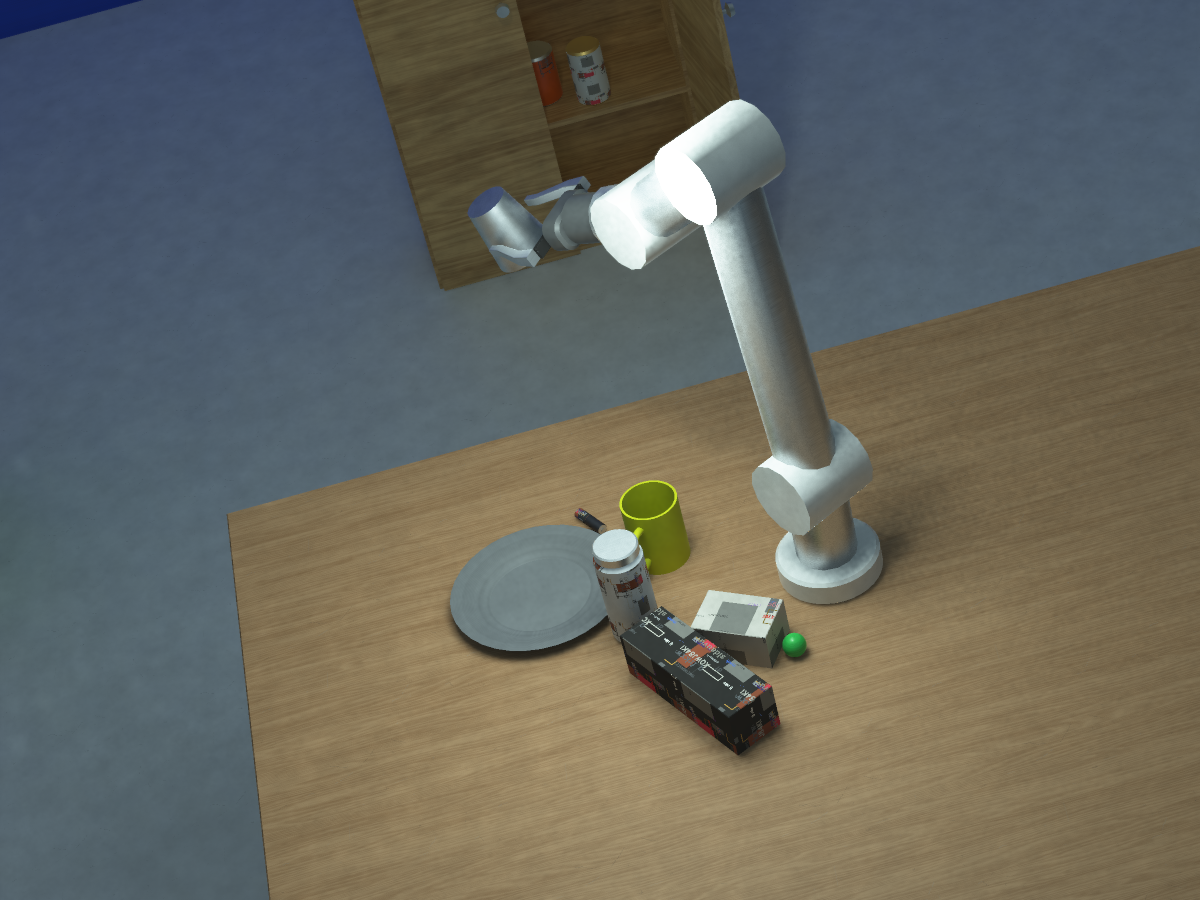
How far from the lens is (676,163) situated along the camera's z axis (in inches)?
117.00

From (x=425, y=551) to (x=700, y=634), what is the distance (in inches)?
18.64

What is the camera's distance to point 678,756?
3167 mm

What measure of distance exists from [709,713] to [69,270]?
9.691ft

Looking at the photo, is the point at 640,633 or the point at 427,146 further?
the point at 427,146

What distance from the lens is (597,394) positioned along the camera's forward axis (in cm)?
506.4

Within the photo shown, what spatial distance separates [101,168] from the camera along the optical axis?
237.02 inches

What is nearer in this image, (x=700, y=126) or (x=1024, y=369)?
(x=700, y=126)

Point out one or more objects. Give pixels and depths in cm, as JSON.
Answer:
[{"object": "ball", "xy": [794, 644], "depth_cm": 323.1}, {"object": "box", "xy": [700, 680], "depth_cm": 316.1}]

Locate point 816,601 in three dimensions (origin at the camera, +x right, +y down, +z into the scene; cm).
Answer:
(26.3, 18.4, 330.3)

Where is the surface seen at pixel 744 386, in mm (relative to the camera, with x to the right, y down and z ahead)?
(194, -85, 3655)

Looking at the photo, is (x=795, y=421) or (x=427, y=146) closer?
(x=795, y=421)

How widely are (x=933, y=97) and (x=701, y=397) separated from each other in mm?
2100

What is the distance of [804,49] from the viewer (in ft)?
19.060

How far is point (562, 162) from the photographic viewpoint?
5513 mm

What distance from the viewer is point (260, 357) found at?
5.366 meters

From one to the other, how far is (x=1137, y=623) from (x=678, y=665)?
538 mm

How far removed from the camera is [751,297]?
3.064 meters
